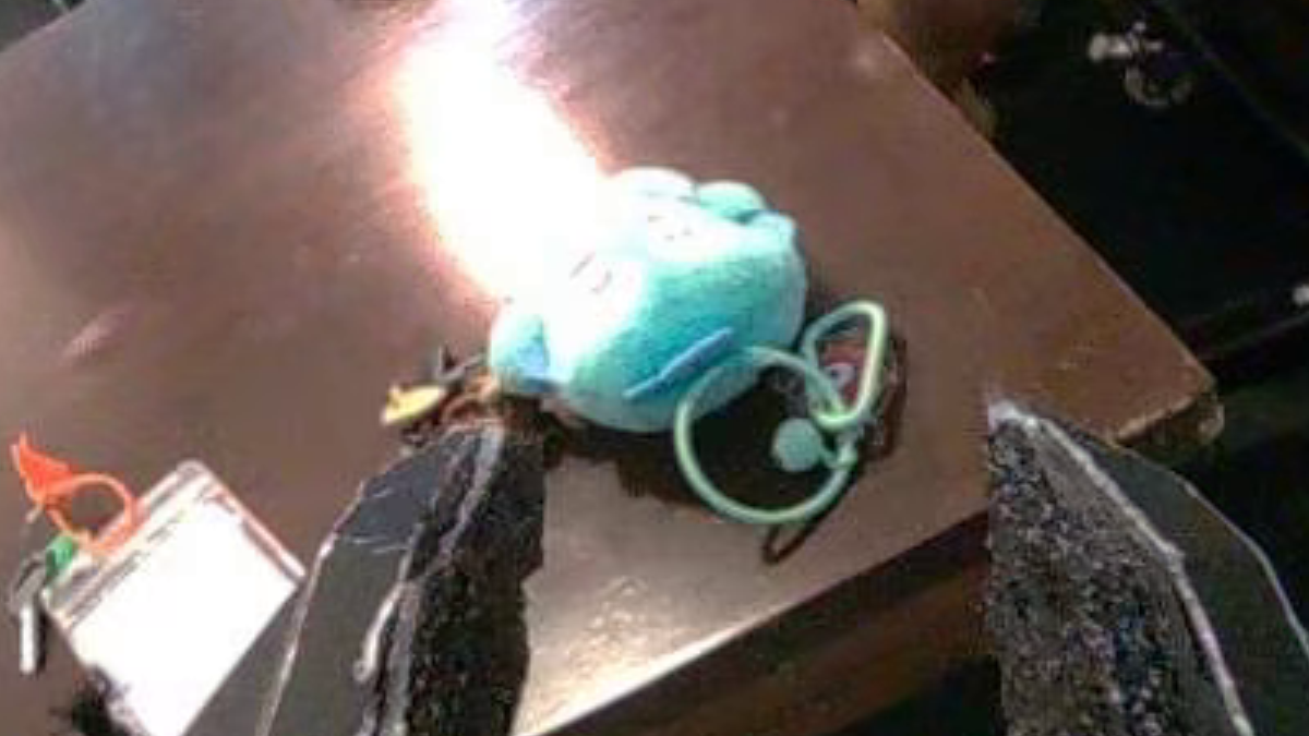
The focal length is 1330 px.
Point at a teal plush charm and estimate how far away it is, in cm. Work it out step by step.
Pixel: (685, 273)
Endpoints: (573, 413), (758, 193)
Apparent size = sqrt((758 - 573)^2 + (413 - 193)^2) = 287 px
True size ≈ 7.4 cm
Distance = focal length * true size / apparent size = 1330 * 7.4 / 287 = 34.3 cm
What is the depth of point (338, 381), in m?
0.410
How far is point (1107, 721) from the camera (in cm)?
8.4
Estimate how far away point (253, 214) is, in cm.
51.8
